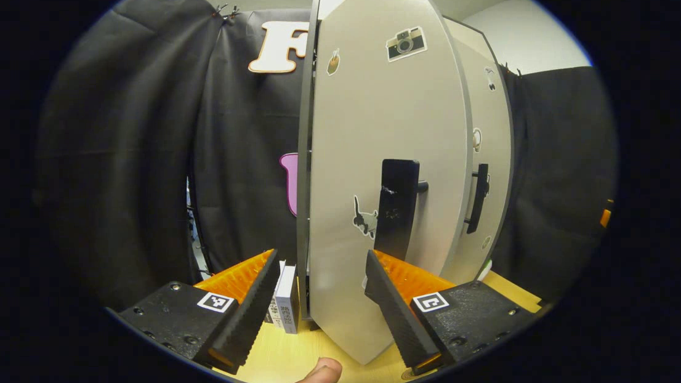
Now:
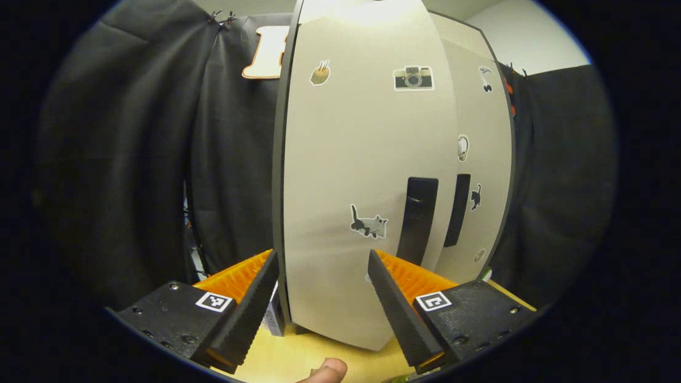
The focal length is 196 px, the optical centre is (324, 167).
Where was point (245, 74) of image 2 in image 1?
[251, 68]
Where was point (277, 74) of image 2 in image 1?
[287, 67]
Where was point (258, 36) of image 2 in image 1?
[264, 30]
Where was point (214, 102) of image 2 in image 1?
[219, 96]
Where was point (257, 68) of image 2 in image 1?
[263, 62]
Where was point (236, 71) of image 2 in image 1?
[241, 65]
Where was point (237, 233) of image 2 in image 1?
[241, 230]
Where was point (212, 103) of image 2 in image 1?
[216, 97]
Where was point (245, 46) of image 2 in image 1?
[250, 40]
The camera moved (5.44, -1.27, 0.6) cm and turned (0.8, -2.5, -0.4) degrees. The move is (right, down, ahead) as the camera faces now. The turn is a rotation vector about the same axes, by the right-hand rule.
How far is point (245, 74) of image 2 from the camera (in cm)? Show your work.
Same point in image 1: (251, 68)
Lens distortion: too large to triangulate
Depth by eye ≈ 60.1 cm
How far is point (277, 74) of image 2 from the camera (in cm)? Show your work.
Same point in image 1: (287, 67)
Lens distortion: too large to triangulate
Depth by eye ≈ 60.7 cm
